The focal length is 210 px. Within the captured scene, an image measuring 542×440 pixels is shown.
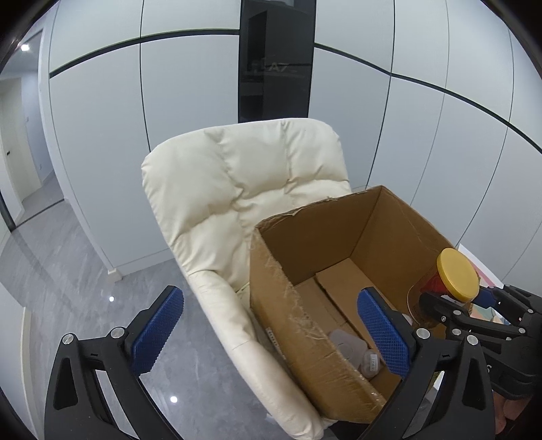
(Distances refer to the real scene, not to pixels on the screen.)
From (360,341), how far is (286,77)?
0.99m

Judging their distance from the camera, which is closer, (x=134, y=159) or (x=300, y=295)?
(x=300, y=295)

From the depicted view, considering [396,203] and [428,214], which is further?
[428,214]

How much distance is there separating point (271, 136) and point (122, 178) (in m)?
0.62

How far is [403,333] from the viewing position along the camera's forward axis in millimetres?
62

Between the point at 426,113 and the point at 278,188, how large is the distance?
49.27 inches

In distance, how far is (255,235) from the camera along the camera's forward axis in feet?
0.80

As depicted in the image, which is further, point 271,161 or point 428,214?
point 428,214

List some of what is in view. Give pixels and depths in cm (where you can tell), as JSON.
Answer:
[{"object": "cream padded chair", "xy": [237, 190], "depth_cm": 44.1}, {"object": "jar", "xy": [454, 281]}, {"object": "box", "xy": [305, 237], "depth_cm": 33.3}]

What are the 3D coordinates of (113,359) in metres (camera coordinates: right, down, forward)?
(-0.053, 0.045, 0.045)

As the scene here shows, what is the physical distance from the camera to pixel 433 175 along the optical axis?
1031 mm

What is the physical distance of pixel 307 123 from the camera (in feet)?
1.61

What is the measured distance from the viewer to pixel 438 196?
1043 millimetres

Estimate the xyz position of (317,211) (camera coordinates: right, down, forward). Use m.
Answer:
(0.073, -0.026, 0.308)

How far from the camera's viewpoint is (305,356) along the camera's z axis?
19.6 cm

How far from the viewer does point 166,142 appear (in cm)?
32.9

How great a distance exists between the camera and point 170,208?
1.059 feet

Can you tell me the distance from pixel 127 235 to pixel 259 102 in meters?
0.84
